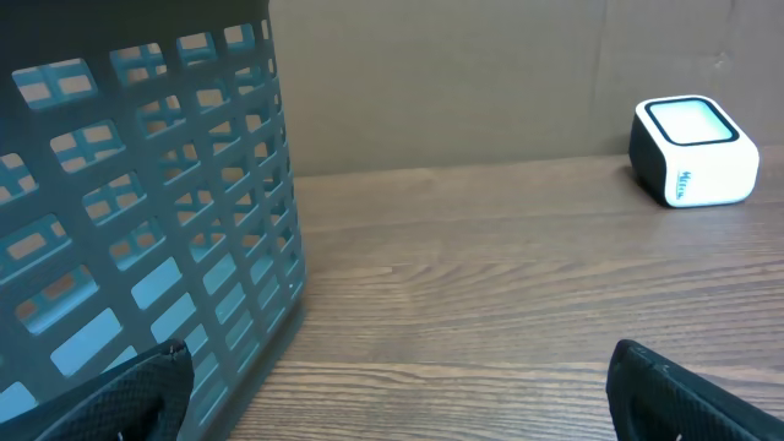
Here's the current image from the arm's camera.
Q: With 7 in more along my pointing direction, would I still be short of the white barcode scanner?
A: yes
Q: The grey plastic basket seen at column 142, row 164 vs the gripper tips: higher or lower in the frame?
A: higher
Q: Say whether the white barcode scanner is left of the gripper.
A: no
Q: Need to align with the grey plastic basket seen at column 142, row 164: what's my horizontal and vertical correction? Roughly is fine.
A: 4 in to the left, 1 in up
